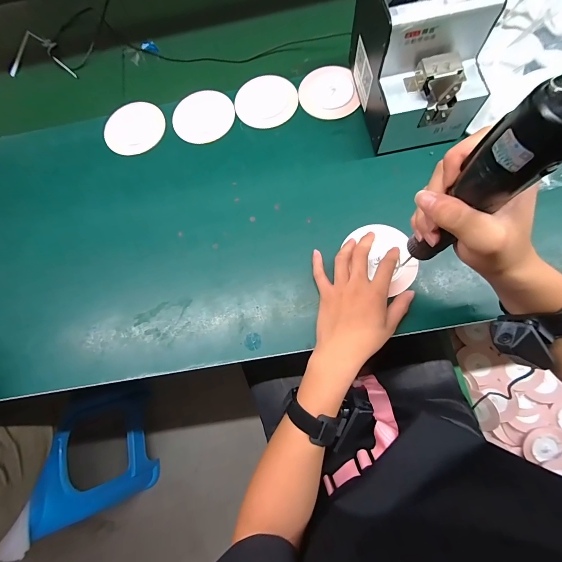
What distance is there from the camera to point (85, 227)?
17.82 inches

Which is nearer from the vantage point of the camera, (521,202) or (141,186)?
(521,202)

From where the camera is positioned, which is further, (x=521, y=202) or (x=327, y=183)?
(x=327, y=183)

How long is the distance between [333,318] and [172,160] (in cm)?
35.6

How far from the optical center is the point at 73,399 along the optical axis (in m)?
1.021

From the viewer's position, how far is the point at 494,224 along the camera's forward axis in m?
0.212

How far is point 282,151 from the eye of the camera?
0.462 m

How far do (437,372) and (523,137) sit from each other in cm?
48.5

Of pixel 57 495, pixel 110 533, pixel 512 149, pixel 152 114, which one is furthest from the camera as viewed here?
pixel 110 533

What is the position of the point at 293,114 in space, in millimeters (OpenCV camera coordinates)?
(20, -267, 477)

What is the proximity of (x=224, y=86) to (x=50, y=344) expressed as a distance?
0.493 meters

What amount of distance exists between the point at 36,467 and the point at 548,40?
47.16 inches

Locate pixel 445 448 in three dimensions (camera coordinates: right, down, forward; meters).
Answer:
(0.202, 0.207, 0.366)

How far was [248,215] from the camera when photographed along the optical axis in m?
0.437

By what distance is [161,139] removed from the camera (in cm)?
48.7

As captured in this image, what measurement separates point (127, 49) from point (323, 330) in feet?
2.122

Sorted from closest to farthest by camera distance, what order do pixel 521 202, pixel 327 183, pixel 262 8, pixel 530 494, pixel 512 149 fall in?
pixel 512 149 → pixel 521 202 → pixel 530 494 → pixel 327 183 → pixel 262 8

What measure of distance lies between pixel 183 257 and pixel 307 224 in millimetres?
186

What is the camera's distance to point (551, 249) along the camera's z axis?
387mm

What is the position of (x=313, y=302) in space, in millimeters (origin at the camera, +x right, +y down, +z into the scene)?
(44, 29, 397)

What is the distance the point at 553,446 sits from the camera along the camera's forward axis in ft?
2.315

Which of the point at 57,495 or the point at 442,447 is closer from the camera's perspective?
the point at 442,447

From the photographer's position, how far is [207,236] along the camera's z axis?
0.437 meters
